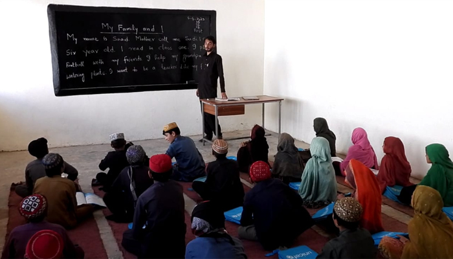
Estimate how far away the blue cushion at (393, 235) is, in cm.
282.7
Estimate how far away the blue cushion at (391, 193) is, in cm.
380.9
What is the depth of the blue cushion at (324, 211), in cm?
318.8
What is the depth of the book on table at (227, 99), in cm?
598.6
